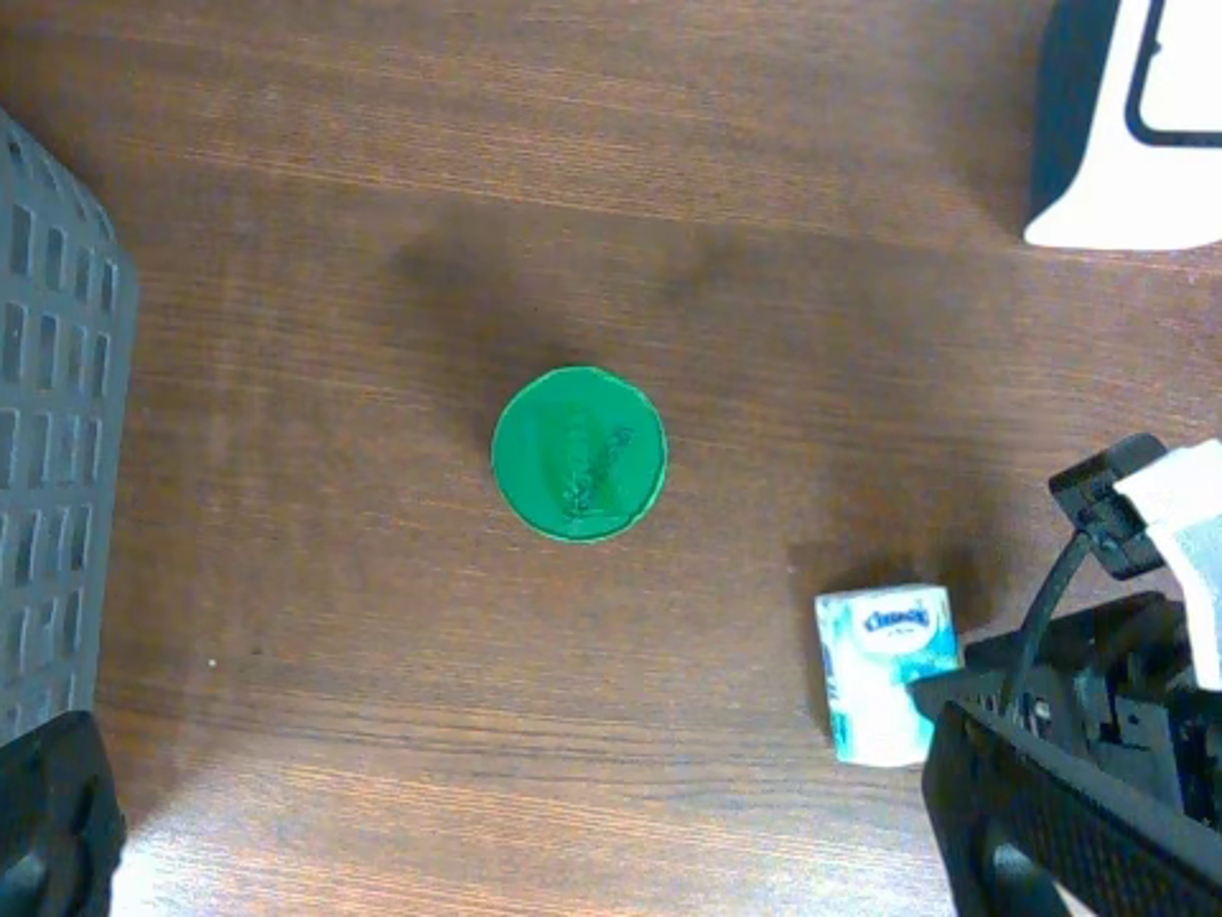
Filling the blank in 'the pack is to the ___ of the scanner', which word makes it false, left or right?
Right.
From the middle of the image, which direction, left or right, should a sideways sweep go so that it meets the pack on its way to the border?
Right.
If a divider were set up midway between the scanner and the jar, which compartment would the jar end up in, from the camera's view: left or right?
Left.
